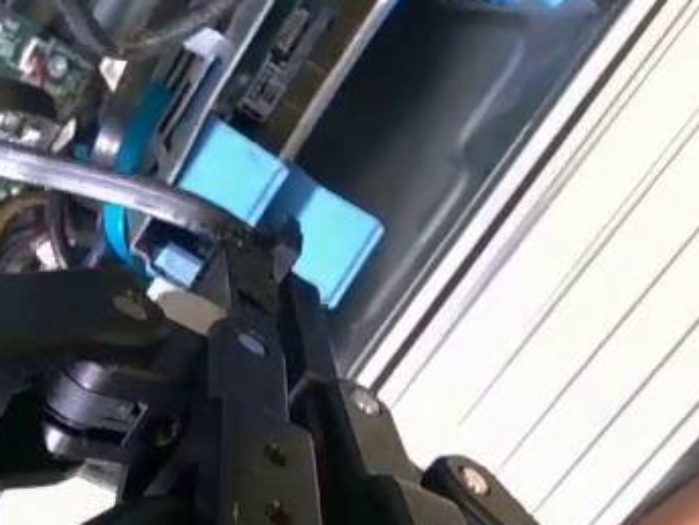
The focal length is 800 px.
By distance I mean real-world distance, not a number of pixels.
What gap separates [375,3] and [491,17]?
7.6 centimetres

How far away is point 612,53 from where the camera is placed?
0.200 metres

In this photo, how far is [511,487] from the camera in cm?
45.7

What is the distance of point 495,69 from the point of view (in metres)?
0.246

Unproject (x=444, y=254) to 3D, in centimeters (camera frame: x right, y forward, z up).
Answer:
(2.3, 20.9, 0.2)

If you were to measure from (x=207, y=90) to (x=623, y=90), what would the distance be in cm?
24.9

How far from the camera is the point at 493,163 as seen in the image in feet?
0.712

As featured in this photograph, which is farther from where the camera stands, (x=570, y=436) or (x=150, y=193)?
(x=570, y=436)

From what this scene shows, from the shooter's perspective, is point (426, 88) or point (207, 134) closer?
point (207, 134)

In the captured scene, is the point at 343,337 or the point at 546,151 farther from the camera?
the point at 343,337

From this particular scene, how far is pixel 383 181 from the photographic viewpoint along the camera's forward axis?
263 mm

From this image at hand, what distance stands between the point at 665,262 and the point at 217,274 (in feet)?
1.141

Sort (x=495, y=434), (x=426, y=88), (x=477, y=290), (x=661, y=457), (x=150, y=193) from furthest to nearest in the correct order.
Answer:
(x=661, y=457), (x=495, y=434), (x=477, y=290), (x=426, y=88), (x=150, y=193)

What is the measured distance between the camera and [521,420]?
443 mm

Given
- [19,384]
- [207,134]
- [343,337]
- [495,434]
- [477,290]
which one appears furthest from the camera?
[495,434]

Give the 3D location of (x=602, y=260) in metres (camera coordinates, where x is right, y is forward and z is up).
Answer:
(0.124, 0.423, 0.000)

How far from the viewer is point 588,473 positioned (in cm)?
47.0

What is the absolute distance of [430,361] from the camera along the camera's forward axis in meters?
0.416

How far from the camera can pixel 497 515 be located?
0.363 ft

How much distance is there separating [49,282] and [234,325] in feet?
0.098

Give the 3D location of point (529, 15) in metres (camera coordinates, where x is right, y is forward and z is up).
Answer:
(0.050, 0.243, 0.069)

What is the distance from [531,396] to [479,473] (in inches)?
13.07

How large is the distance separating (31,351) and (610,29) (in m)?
0.160
